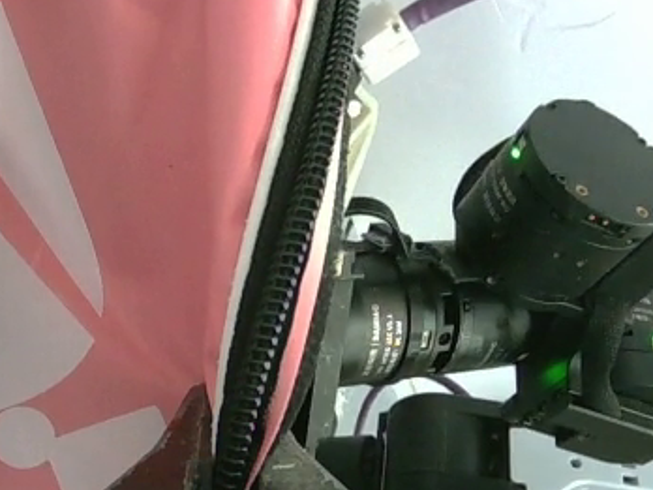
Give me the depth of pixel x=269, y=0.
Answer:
Around 11.5 centimetres.
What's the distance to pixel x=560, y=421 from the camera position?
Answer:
Its depth is about 30.1 centimetres.
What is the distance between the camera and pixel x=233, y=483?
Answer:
I'd say 9.6 centimetres.
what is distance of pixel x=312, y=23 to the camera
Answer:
About 11.3 centimetres from the camera.
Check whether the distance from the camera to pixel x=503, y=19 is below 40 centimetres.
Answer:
no
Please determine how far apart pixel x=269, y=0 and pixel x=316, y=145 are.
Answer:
I'd say 2.5 centimetres.
